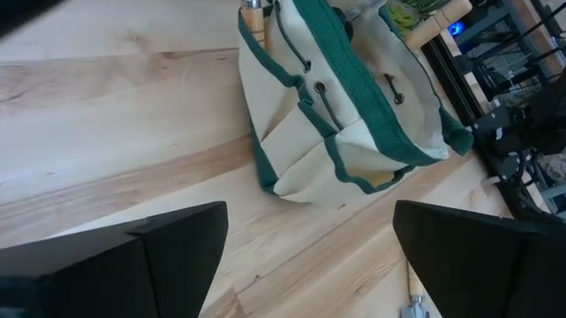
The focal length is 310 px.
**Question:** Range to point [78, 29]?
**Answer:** 10.3 inches from the camera.

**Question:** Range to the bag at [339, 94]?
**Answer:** 8.5 inches from the camera.

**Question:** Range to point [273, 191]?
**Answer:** 11.5 inches from the camera.

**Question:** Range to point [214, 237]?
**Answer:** 3.8 inches from the camera.

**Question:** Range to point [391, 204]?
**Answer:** 15.5 inches from the camera.

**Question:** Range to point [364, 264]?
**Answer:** 13.2 inches from the camera.

